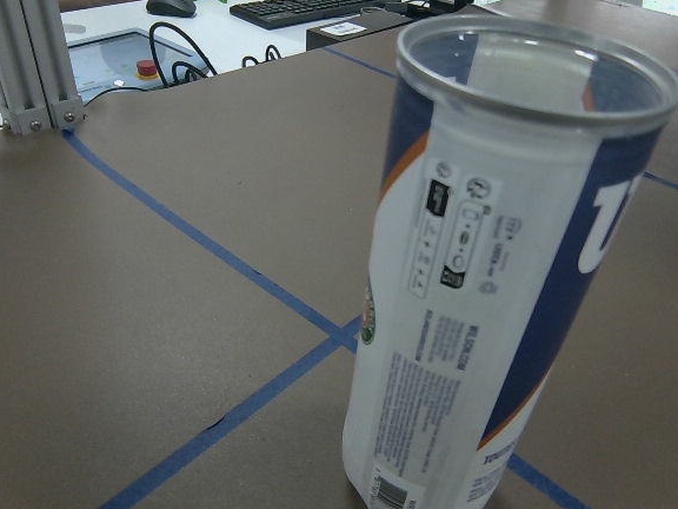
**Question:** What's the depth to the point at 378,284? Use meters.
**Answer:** Roughly 0.187 meters.

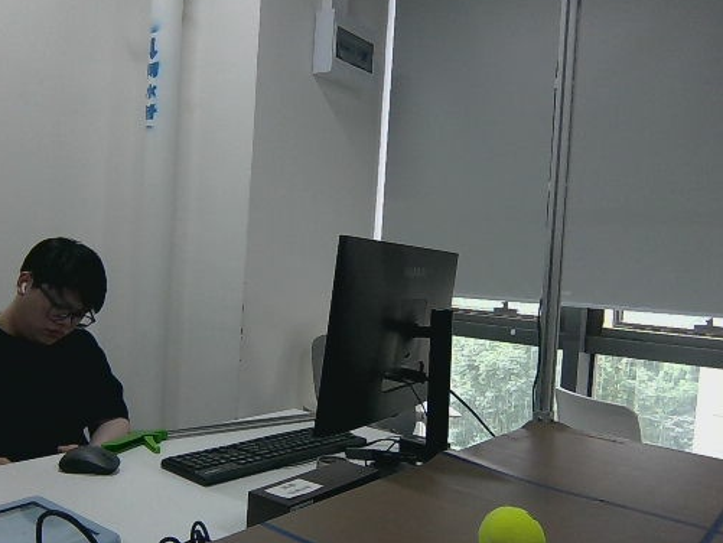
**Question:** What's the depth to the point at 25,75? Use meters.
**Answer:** Roughly 2.342 meters.

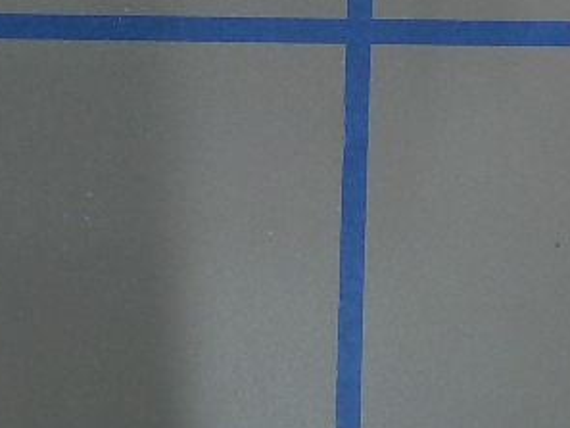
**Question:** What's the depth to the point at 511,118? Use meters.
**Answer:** Roughly 0.356 meters.

